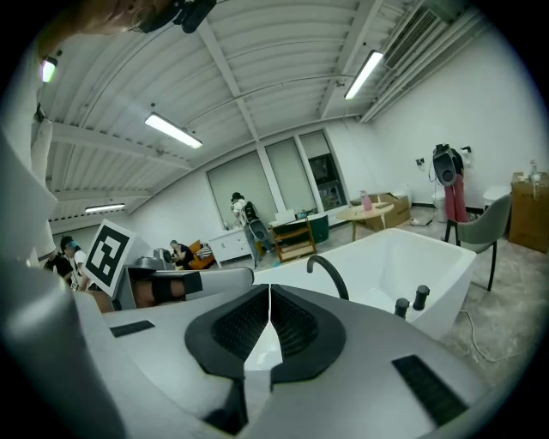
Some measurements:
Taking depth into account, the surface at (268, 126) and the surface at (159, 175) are 304 centimeters apart.
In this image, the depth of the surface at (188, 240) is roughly 328 centimeters.
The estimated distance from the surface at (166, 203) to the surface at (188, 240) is 129 centimeters.
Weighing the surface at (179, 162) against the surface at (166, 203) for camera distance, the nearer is the surface at (179, 162).
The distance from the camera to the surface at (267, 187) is 311 centimeters.
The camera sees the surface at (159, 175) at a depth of 265 centimeters.
